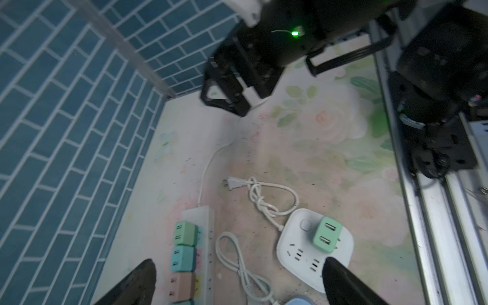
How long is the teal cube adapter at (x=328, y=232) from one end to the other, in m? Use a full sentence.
The physical length of the teal cube adapter at (x=328, y=232) comes to roughly 0.047 metres.
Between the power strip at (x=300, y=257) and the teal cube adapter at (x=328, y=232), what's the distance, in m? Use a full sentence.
The 3D distance between the power strip at (x=300, y=257) and the teal cube adapter at (x=328, y=232) comes to 0.057 metres.
